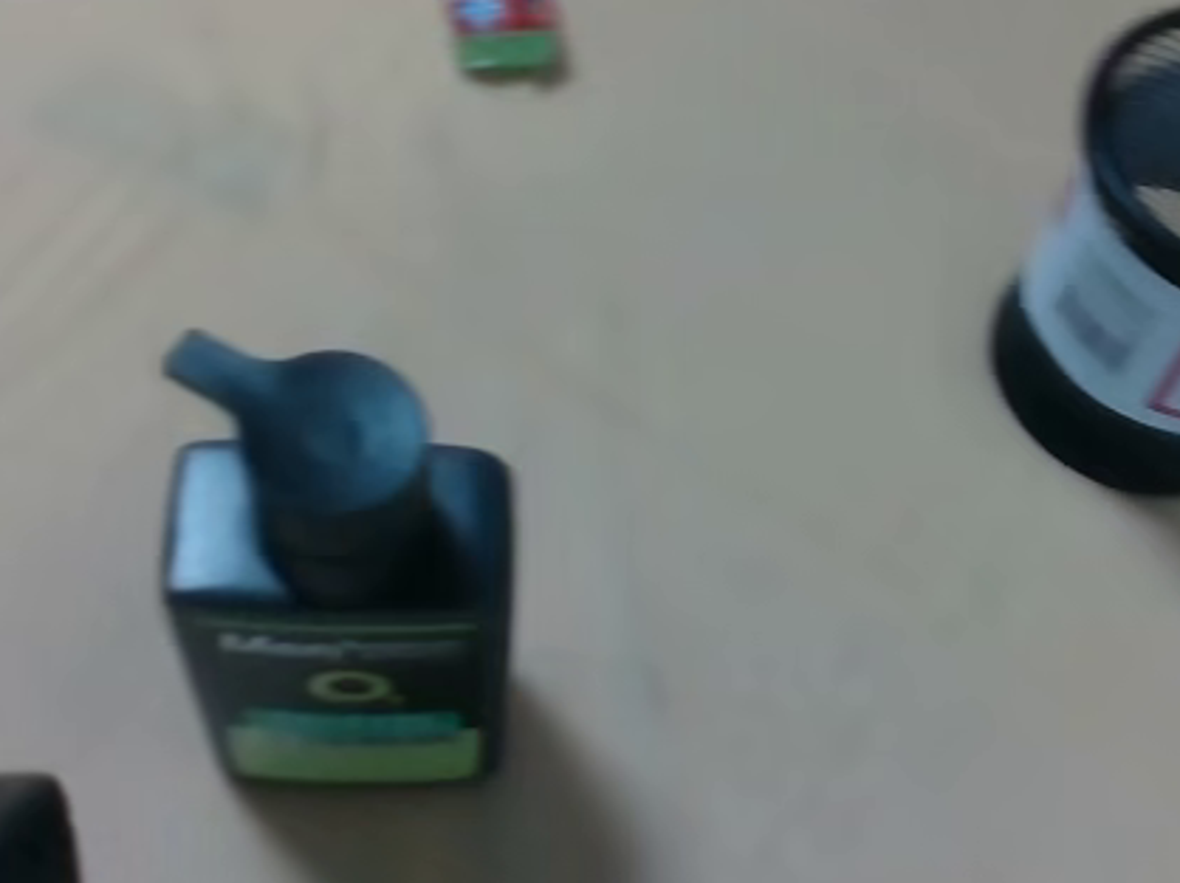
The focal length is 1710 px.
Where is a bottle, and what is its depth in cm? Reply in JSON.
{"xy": [337, 545], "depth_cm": 29.4}
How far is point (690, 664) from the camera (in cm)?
42.0
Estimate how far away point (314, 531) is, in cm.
29.1
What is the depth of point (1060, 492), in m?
0.460
